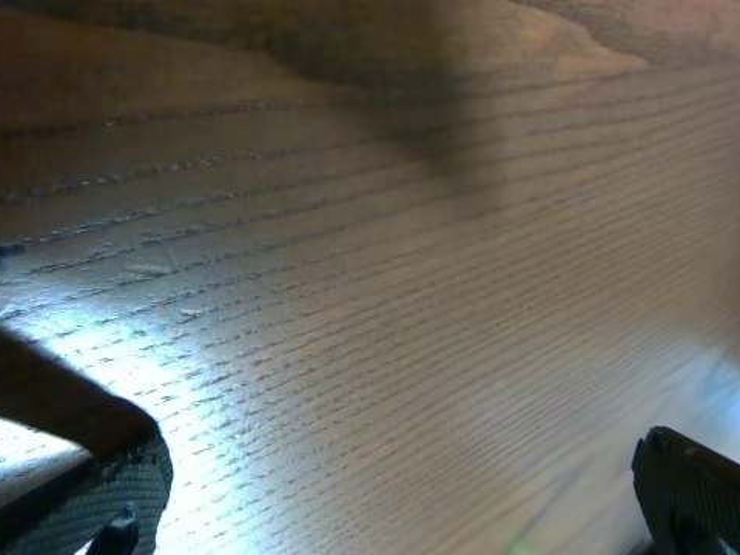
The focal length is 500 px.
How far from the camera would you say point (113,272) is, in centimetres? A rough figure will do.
8
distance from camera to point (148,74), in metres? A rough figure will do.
0.07
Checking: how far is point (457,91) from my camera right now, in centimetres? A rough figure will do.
11
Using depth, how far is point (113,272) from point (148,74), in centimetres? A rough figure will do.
3
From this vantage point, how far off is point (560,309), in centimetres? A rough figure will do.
17
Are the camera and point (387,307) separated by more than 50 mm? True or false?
True
